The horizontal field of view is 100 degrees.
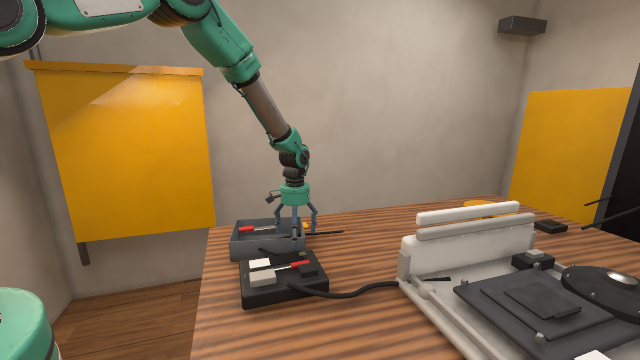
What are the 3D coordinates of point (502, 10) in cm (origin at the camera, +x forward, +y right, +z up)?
(240.1, 161.3, 149.8)

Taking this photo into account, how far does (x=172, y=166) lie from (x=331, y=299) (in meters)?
1.267

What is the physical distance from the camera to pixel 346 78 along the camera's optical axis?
211.7cm

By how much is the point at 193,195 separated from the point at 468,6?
2635mm

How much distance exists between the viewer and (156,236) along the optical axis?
1.972 metres

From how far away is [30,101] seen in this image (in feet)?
5.153

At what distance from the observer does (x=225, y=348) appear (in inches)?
27.27

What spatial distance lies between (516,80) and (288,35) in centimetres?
226.1

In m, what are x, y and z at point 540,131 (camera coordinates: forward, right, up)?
(2.149, 1.744, 0.384)

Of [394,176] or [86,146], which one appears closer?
[86,146]

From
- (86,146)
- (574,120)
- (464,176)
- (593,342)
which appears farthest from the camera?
(464,176)

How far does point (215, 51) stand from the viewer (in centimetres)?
57.9

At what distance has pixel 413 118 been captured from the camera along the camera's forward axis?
2394 mm

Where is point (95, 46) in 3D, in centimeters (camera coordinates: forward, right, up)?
(159.9, -132.2, 78.6)

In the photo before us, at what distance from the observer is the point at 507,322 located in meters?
0.677

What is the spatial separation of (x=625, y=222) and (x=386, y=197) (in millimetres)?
1478

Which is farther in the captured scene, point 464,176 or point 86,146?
point 464,176

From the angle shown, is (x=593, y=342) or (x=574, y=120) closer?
(x=593, y=342)

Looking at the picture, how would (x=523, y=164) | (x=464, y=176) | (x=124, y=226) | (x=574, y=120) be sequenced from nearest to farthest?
(x=124, y=226) < (x=574, y=120) < (x=523, y=164) < (x=464, y=176)

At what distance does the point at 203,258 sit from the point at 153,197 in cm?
71.5

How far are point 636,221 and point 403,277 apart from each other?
1.524m

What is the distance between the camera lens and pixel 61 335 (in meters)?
1.604

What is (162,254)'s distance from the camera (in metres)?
2.017
